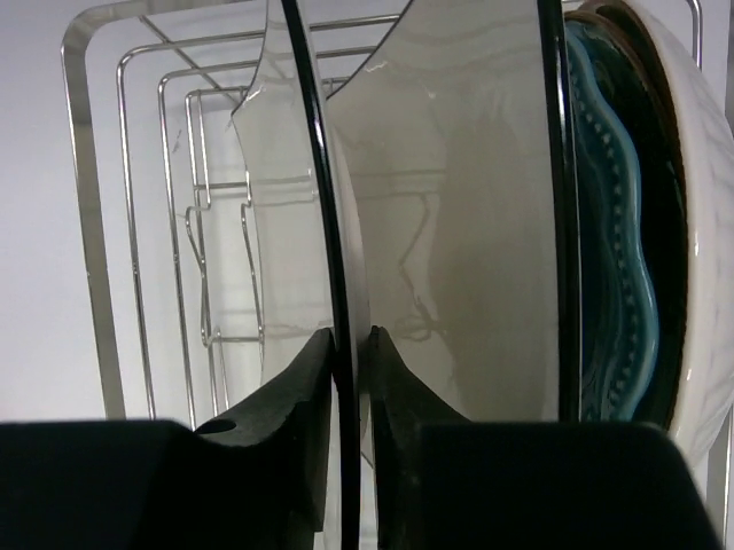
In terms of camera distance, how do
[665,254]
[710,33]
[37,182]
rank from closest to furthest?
[665,254], [710,33], [37,182]

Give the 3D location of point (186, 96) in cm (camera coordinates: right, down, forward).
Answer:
(-13.3, -13.2, 32.7)

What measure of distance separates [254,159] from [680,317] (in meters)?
0.273

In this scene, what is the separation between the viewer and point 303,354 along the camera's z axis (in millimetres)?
115

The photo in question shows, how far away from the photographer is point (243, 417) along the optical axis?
77 millimetres

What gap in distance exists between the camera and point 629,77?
0.115 m

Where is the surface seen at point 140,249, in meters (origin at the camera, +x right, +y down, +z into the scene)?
(-0.177, -0.022, 0.348)

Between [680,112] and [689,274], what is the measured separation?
3.7 centimetres

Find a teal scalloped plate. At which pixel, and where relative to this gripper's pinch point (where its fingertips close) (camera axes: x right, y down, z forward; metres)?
(614, 229), offset (0.067, -0.031, -0.036)

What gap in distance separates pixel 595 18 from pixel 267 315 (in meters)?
0.268

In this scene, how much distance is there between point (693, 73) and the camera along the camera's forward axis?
0.362 ft

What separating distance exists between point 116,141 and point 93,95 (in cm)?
3.8

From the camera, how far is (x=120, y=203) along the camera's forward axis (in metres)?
0.345

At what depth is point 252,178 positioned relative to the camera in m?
0.321

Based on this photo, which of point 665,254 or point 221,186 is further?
point 221,186

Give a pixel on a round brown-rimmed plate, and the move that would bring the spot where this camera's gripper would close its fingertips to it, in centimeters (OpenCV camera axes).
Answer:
(694, 219), offset (7.5, -3.2, -5.2)

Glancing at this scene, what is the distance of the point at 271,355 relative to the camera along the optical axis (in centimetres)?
34.0

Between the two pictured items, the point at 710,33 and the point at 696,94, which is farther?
the point at 710,33

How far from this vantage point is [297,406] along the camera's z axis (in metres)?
0.082
